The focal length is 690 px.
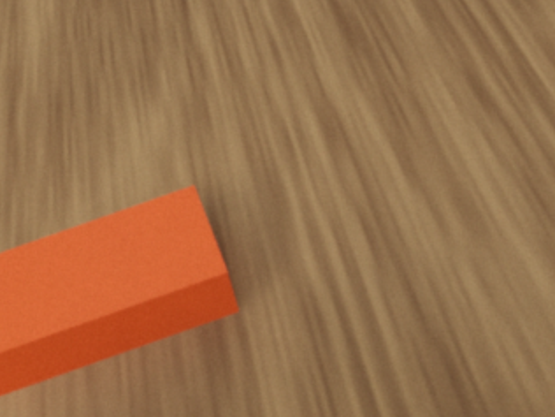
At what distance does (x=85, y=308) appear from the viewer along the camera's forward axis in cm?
13.2

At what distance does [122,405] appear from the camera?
0.132m

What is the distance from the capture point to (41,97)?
20.2 cm

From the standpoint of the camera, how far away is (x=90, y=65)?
208 mm

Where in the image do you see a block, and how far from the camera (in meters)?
(88, 294), 0.134 meters

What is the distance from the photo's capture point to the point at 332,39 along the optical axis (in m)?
0.201

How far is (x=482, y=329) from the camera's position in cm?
13.5

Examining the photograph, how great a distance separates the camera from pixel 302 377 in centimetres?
13.2
